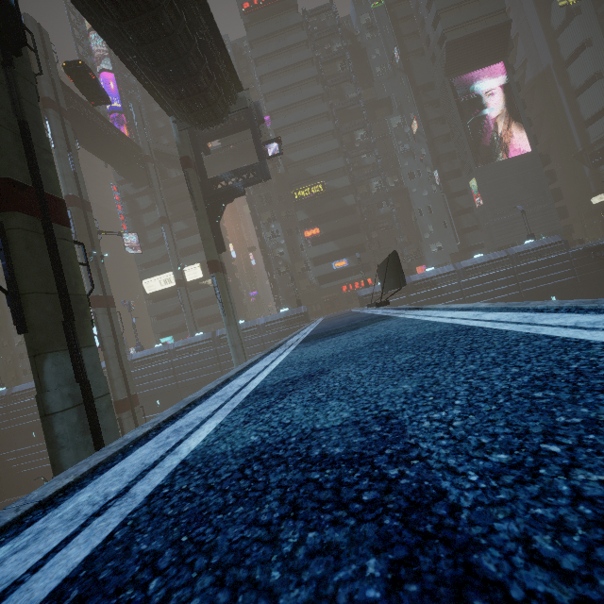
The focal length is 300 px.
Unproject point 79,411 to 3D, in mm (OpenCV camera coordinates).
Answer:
(-6882, 3405, 9352)

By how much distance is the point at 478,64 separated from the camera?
45.5 metres

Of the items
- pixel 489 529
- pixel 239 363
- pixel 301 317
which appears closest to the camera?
pixel 489 529

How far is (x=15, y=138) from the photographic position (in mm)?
9789

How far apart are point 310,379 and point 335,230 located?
44722 mm

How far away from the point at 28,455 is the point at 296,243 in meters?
47.0

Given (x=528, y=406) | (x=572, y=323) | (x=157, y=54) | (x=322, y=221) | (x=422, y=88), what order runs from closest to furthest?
(x=528, y=406) → (x=572, y=323) → (x=157, y=54) → (x=322, y=221) → (x=422, y=88)

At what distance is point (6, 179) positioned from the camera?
9109 mm

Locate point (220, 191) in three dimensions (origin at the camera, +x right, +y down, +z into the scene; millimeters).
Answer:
(-6956, -9449, 25734)

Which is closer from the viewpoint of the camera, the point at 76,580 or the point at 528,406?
the point at 76,580

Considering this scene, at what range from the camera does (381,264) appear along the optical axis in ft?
69.6

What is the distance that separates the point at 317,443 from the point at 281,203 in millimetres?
51271

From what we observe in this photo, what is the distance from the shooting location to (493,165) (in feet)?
148

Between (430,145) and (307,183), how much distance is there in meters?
22.8

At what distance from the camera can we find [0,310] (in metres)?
57.7

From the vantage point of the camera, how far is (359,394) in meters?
2.23

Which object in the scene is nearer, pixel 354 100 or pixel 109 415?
pixel 109 415

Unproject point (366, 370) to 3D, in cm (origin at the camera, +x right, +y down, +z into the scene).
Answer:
(63, 67, 294)

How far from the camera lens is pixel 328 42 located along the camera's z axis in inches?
1954

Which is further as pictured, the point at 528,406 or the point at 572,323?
the point at 572,323

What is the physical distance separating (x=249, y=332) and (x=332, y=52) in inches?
1801

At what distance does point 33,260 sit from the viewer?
9234mm

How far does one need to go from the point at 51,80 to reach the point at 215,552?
1591 inches
